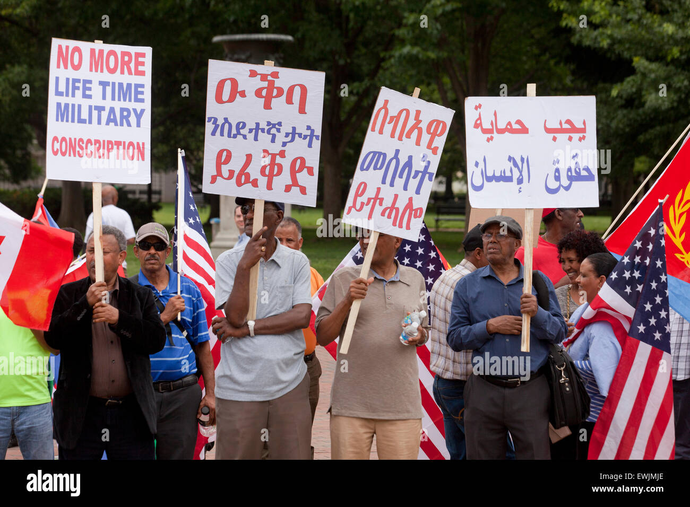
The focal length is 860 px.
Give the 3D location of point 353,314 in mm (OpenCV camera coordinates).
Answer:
(50, 349, 4922)

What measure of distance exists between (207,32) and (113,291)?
23514 millimetres

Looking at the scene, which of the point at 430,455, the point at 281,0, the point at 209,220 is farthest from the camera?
the point at 209,220

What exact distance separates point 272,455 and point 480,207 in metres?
2.02

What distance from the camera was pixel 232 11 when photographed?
953 inches

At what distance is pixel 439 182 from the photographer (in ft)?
199

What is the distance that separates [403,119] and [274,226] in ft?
3.51

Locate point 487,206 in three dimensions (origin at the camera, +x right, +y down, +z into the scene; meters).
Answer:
(0.91, -0.30, 5.48)

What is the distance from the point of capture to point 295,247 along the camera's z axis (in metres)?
6.80

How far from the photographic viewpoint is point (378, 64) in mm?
27406

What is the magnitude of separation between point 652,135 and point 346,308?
1686cm

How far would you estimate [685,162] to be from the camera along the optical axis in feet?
20.8

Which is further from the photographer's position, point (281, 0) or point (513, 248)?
point (281, 0)

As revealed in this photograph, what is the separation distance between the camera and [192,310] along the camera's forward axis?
18.5 feet

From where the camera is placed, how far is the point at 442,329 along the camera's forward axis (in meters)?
5.77

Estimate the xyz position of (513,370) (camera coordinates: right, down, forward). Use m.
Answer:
(0.99, 0.69, 5.05)

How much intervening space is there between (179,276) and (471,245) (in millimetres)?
2023

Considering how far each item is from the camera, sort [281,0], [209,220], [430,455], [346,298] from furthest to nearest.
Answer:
[209,220] → [281,0] → [430,455] → [346,298]

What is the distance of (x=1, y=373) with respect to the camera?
5051mm

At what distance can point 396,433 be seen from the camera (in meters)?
5.00

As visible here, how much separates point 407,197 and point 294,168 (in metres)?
0.73

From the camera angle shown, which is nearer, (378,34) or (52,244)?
(52,244)

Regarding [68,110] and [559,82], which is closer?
[68,110]
